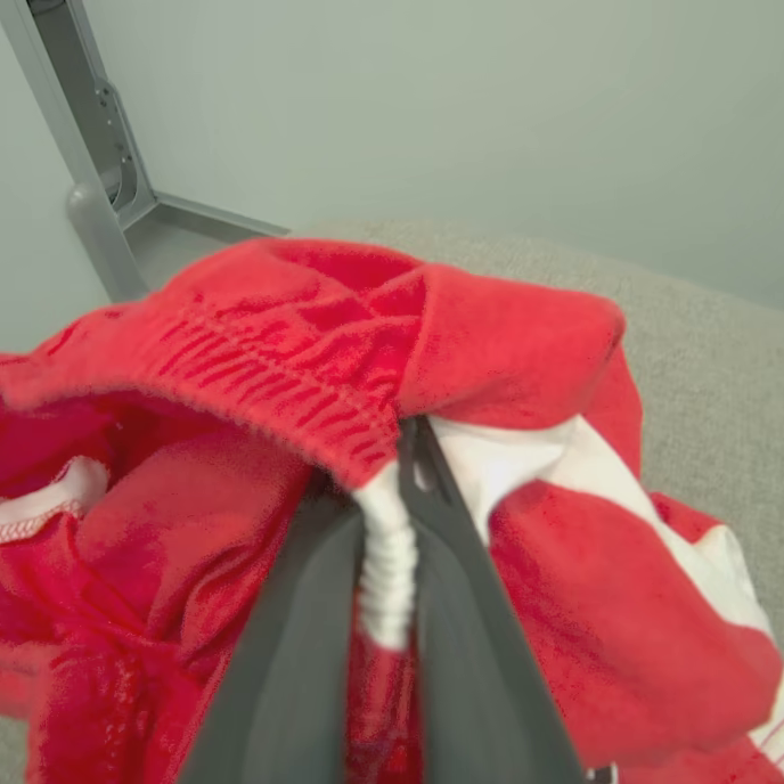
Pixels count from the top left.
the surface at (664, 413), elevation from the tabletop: 0 cm.
